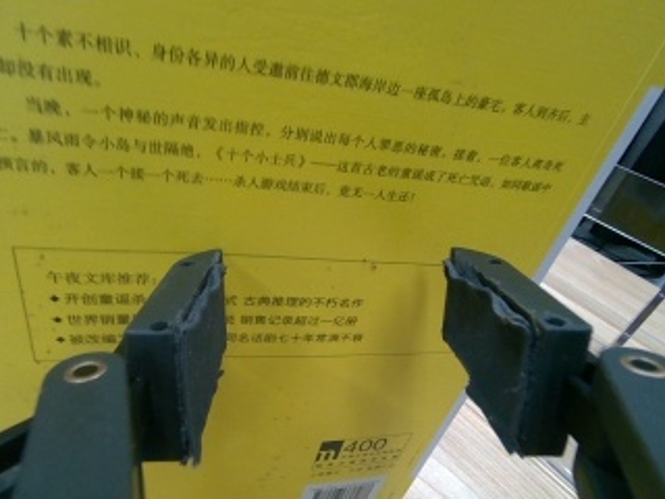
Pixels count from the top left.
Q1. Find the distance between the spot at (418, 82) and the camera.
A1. The spot at (418, 82) sits about 0.098 metres away.

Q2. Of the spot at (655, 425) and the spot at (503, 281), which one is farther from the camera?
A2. The spot at (503, 281) is further.

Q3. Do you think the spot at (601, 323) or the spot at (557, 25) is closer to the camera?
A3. The spot at (557, 25) is nearer.

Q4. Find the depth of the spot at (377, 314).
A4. I'd estimate 0.133 metres.

